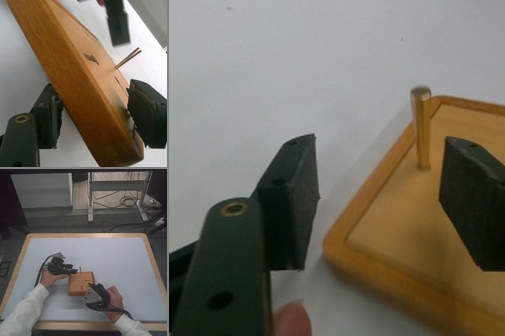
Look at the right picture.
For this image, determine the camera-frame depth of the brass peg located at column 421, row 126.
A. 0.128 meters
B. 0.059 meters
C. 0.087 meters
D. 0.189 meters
A.

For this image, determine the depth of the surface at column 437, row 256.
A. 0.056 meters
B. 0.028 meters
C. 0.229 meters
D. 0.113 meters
D.

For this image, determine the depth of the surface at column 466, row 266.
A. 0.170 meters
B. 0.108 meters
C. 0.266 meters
B.

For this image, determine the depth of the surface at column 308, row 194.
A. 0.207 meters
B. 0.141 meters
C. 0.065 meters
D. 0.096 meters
D.

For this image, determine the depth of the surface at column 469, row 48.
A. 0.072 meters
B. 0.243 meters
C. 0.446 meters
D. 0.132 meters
B.

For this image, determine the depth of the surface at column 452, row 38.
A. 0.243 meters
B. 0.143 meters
A.

